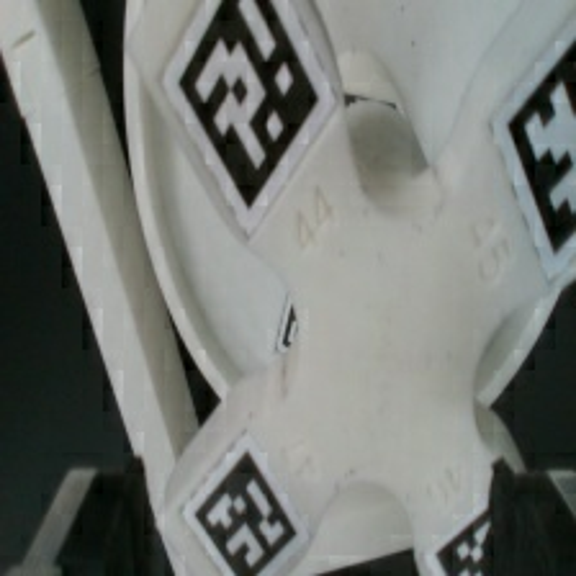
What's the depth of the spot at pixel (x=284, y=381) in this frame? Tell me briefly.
The distance from the camera to the spot at pixel (x=284, y=381) is 99 mm.
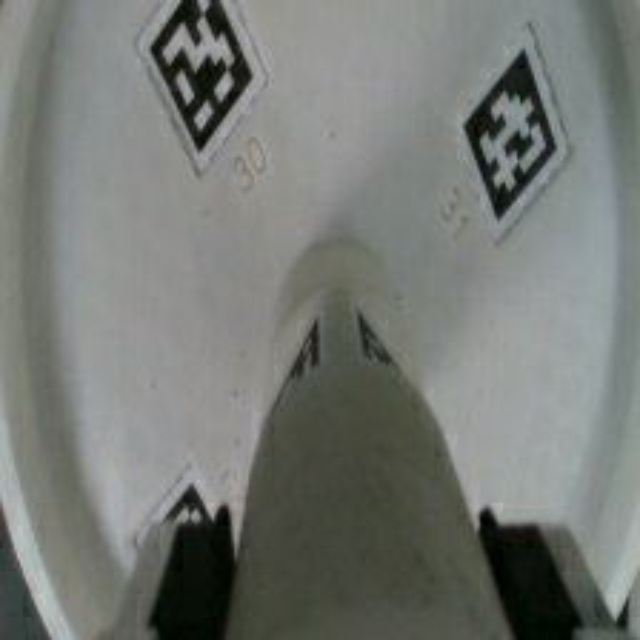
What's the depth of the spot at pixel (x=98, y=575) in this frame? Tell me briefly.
The distance from the camera to the spot at pixel (x=98, y=575) is 144 mm.
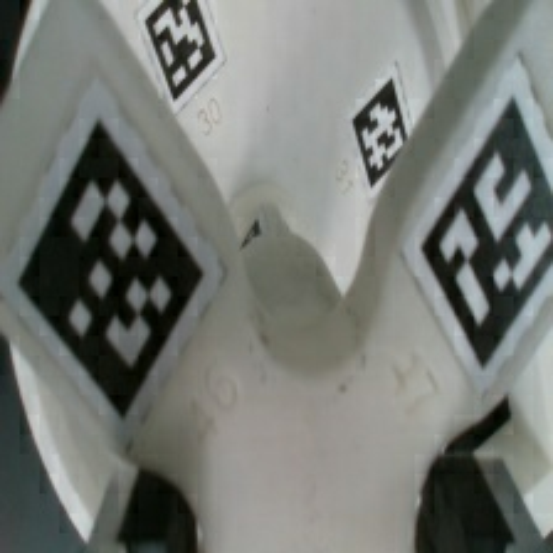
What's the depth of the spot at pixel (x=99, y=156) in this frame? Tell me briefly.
The distance from the camera to the spot at pixel (x=99, y=156) is 53 mm.
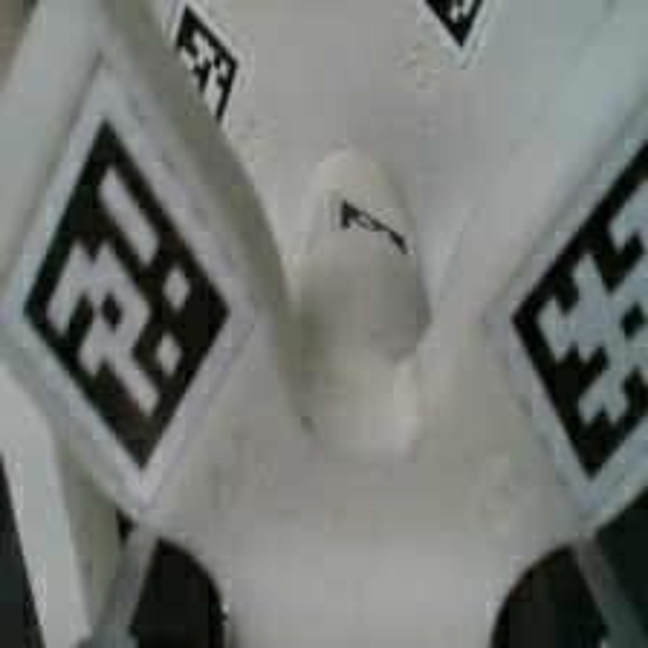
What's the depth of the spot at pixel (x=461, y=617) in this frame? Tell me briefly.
The distance from the camera to the spot at pixel (x=461, y=617) is 71 mm.
